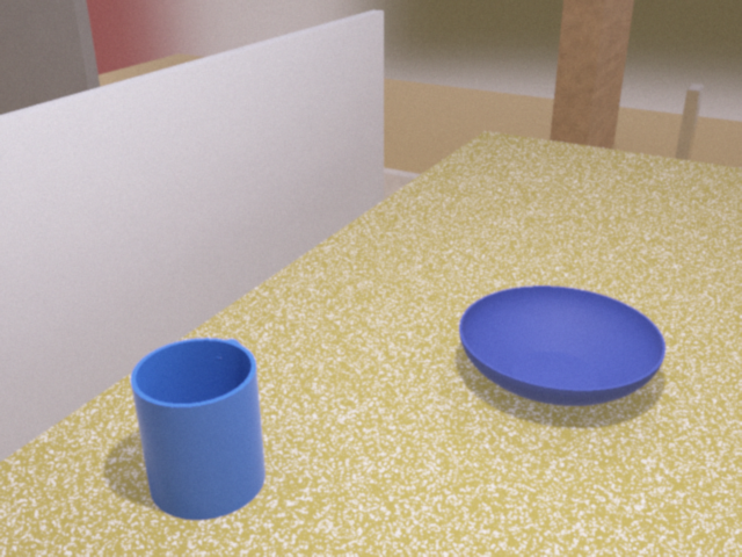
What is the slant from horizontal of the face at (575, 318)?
41°
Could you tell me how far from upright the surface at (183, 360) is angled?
0°
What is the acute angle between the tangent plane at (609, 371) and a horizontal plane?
25°
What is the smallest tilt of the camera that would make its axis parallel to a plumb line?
63°
